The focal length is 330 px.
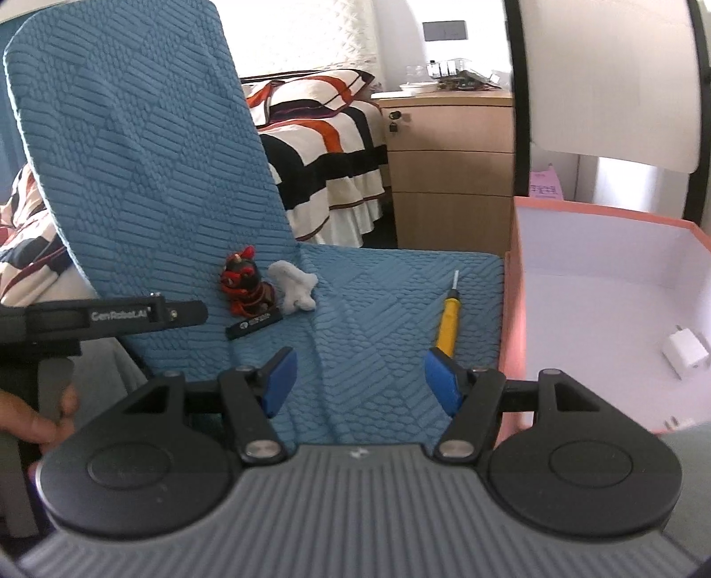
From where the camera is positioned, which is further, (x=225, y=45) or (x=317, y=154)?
(x=317, y=154)

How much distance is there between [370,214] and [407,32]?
80.4 centimetres

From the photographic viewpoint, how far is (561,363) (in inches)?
12.18

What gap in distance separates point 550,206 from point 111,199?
54.7 centimetres

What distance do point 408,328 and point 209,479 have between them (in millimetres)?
362

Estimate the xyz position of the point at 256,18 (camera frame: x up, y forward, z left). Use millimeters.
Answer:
(1154, 1077, 484)

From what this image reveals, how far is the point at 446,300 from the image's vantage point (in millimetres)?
400

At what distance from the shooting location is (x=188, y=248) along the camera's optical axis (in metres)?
0.401

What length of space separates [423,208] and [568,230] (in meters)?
0.729

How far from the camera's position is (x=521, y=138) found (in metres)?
0.369

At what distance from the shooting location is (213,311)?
43.2 centimetres

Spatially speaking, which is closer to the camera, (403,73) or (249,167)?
(249,167)

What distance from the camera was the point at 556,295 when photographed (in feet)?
1.298

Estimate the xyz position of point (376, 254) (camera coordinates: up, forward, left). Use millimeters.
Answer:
(36, 544, -19)

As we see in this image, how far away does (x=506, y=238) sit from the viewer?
3.458 ft

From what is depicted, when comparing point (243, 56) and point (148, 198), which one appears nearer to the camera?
point (148, 198)

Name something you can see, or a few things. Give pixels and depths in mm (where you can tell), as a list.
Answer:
- striped bed (324,147): 793 mm
- wooden drawer cabinet (449,169): 976 mm
- pink box (509,284)
- white charger (685,355)

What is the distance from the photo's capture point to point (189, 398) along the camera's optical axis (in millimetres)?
77
